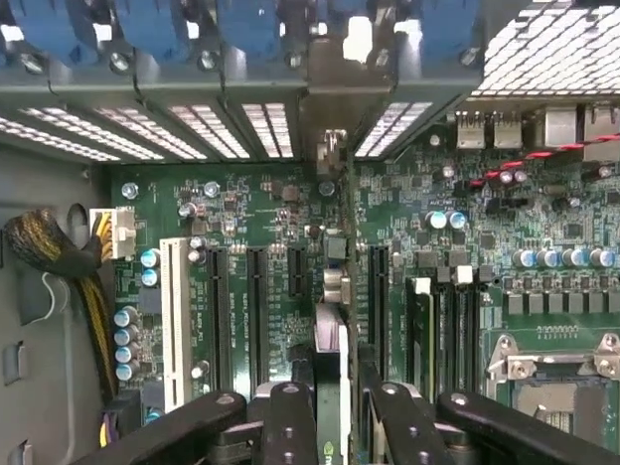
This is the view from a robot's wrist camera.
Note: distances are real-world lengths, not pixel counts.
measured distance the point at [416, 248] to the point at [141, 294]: 14 centimetres
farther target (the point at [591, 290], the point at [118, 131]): the point at [591, 290]
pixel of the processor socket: [561, 372]
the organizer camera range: can't see any organizer
